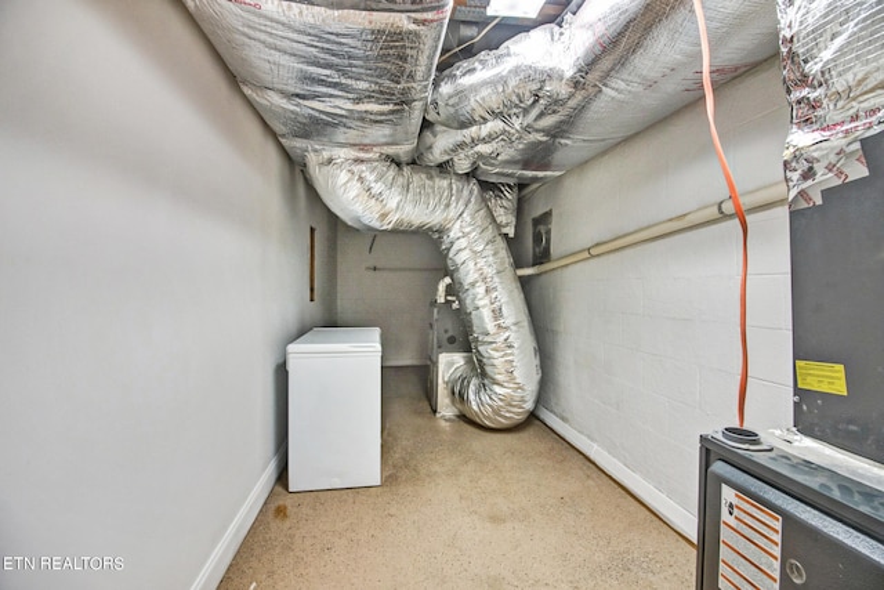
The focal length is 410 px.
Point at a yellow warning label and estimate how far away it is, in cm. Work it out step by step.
Position in the image: (821, 377)
Opposite edges: (796, 370), (846, 383)
Apparent size = sqrt((846 - 796)^2 + (383 - 370)^2) = 52 px
True size ≈ 15.0 cm
Distance = focal length * true size / apparent size = 410 * 15.0 / 52 = 118.3 cm
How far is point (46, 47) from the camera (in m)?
1.255
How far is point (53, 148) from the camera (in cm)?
125.8
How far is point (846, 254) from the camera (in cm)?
114.5
